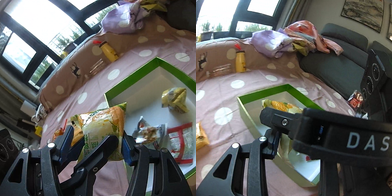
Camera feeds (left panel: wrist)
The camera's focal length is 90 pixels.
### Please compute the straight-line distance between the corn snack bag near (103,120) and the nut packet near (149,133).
11 cm

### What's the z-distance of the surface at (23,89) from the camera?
113 cm

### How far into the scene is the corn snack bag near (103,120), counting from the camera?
10 cm

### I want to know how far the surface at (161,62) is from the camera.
21 cm

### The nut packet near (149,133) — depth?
15 cm

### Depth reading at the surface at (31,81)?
126 cm

